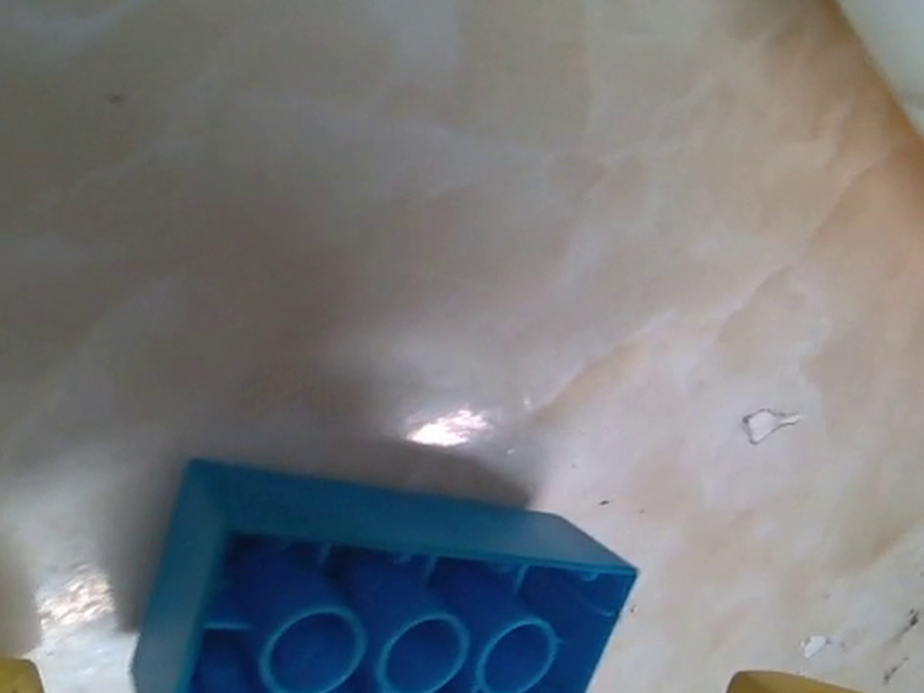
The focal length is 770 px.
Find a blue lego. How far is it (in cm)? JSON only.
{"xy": [333, 621], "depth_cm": 9.5}
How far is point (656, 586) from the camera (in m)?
0.153
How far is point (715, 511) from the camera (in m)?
0.153
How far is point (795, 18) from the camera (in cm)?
12.0
